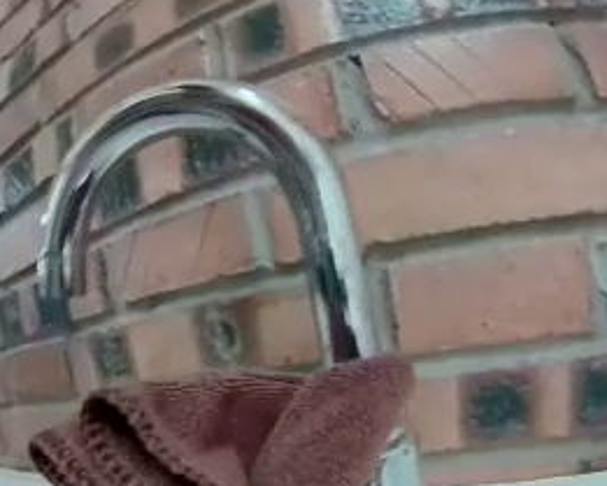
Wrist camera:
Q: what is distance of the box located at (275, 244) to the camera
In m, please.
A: Can't see any box
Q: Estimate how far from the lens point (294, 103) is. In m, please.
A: 0.221 m
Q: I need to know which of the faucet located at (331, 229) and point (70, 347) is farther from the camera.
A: Point (70, 347)
